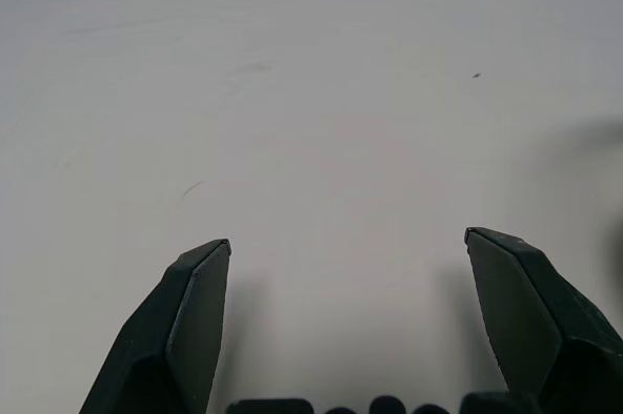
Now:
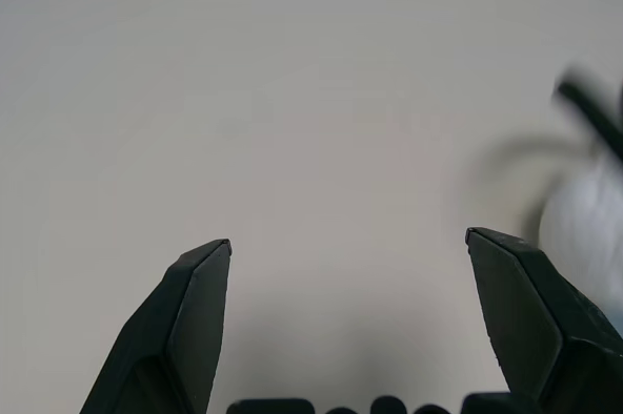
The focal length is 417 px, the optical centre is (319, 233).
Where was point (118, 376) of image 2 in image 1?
on the gripper
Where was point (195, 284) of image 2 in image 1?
on the gripper
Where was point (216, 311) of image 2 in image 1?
on the gripper
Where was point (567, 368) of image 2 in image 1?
on the gripper
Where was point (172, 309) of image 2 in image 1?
on the gripper
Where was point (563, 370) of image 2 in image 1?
on the gripper
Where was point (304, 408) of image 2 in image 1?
on the gripper
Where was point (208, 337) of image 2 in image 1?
on the gripper
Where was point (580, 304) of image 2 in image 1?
on the gripper
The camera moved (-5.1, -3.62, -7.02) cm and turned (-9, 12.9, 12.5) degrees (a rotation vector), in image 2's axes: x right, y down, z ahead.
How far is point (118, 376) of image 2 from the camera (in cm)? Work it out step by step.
In image 1: it moves with the camera, so can't triangulate
Depth by eye: about 7.2 cm
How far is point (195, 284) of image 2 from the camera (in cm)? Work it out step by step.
In image 1: it moves with the camera, so can't triangulate
Depth by eye: about 9.6 cm
